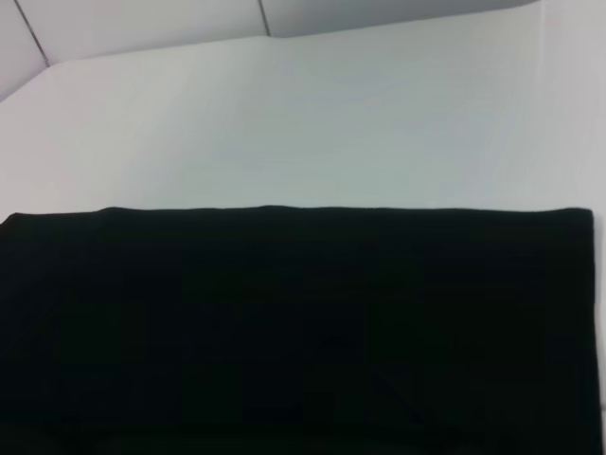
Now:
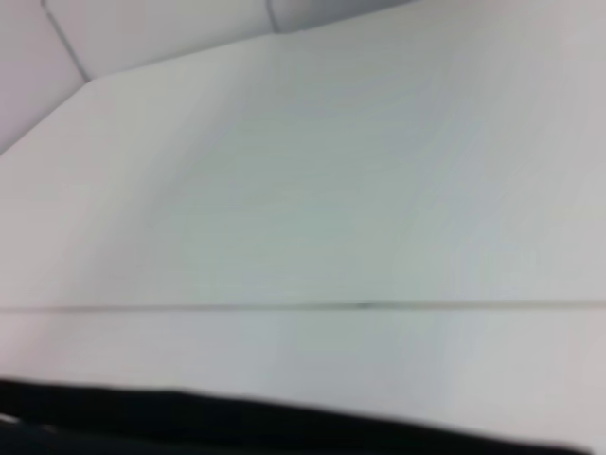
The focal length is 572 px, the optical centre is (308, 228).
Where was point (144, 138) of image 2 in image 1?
[120, 143]
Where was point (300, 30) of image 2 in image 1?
[295, 35]
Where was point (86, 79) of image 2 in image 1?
[48, 63]
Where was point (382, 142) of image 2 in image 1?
[405, 181]
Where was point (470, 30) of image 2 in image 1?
[490, 59]
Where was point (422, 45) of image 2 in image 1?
[438, 69]
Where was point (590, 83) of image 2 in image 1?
out of view
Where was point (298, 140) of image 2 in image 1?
[306, 167]
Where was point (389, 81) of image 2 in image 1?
[405, 108]
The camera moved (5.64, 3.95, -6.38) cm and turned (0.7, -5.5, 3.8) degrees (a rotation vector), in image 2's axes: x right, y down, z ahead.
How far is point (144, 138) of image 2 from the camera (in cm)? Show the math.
Match in image 1: (120, 143)
Lens distortion: small
Corrected for the turn = (120, 143) rotated by (-0.7, 5.5, -3.8) degrees = (175, 163)
Parallax in x = 175 - 144 = 31 px
Pixels from centre = 175 - 308 = -133 px
Depth = (focal length * move right - pixels from centre * move ahead) / parallax = (572 * 5.64 - (-133) * (-6.38)) / 31 = (3226.08 - 848.54) / 31 = 2377.54 / 31 = 76.7 cm
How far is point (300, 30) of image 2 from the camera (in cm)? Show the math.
Match in image 1: (295, 35)
Lens distortion: small
Corrected for the turn = (295, 35) rotated by (-0.7, 5.5, -3.8) degrees = (337, 42)
Parallax in x = 337 - 300 = 37 px
Pixels from centre = 337 - 308 = 29 px
Depth = (focal length * move right - pixels from centre * move ahead) / parallax = (572 * 5.64 - 29 * (-6.38)) / 37 = (3226.08 - (-185.02)) / 37 = 3411.1 / 37 = 92.2 cm
